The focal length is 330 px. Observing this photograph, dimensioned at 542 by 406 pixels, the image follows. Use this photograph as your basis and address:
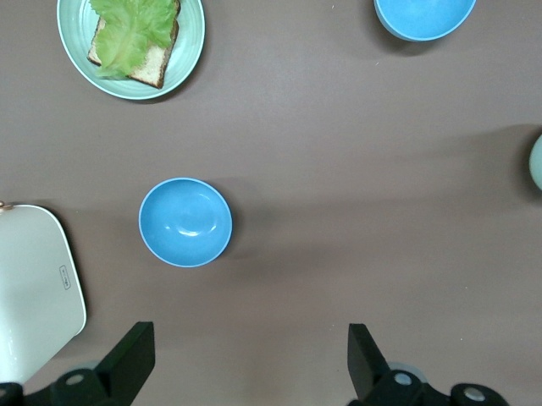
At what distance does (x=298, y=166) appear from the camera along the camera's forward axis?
0.51 meters

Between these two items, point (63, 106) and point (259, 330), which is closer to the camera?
point (63, 106)

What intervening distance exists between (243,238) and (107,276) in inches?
9.36

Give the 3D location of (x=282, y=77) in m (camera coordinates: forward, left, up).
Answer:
(0.481, -0.013, 0.190)

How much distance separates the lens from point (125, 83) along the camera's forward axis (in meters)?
0.47

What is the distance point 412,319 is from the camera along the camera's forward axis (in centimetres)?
56.3

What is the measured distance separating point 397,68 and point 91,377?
514mm

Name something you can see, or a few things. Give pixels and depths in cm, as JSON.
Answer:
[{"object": "plate", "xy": [184, 52], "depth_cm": 46.7}, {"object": "blue bowl", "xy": [185, 223], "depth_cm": 50.9}]

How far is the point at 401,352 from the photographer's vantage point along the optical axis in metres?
0.58

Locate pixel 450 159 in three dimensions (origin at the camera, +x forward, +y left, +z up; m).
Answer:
(0.506, -0.274, 0.073)

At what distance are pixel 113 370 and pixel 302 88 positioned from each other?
1.470 ft

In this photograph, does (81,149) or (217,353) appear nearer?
(81,149)

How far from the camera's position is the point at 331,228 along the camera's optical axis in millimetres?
529

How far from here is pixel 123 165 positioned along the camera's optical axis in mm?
507

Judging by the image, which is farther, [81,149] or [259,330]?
[259,330]

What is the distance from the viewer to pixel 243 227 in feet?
1.73

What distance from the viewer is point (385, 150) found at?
50.3 centimetres

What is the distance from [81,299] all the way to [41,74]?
355 mm
